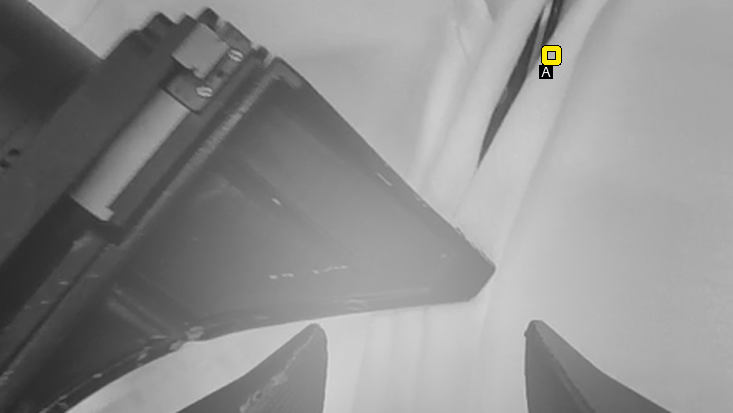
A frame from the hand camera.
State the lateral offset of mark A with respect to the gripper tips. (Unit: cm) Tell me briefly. 3.9 centimeters right or so.
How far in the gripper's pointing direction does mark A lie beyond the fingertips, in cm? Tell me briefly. About 8.9 centimeters along the axis.
